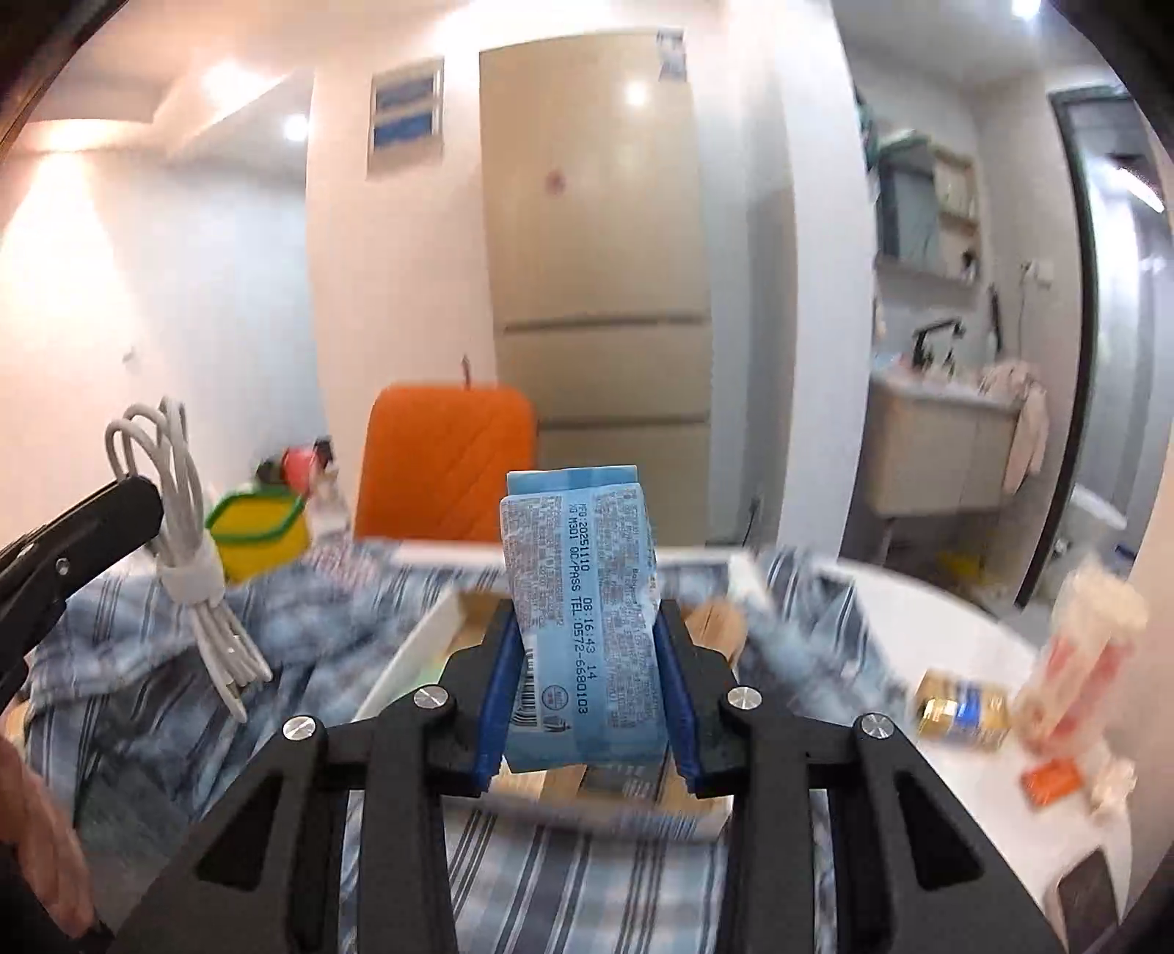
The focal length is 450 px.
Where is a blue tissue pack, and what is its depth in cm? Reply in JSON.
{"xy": [584, 602], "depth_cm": 10.9}
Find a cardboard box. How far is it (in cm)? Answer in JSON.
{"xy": [412, 661], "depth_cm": 31.8}
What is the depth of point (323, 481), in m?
2.368
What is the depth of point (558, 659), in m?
0.105
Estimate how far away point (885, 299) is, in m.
1.320
